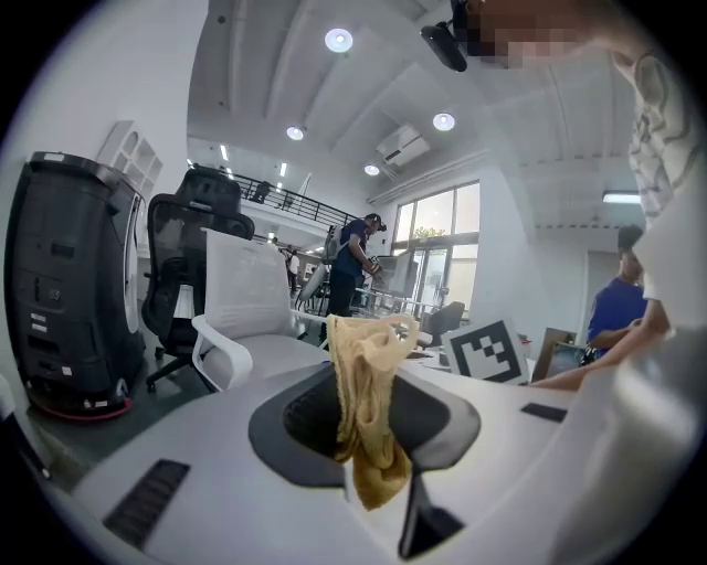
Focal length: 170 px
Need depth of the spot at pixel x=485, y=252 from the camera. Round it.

11ft

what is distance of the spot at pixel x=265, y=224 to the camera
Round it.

17ft

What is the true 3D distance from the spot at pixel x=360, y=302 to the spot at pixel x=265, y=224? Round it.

15ft

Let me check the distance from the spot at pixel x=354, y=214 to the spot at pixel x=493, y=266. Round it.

17ft

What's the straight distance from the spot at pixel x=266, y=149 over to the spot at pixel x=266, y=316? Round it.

21ft

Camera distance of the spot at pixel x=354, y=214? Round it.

22ft

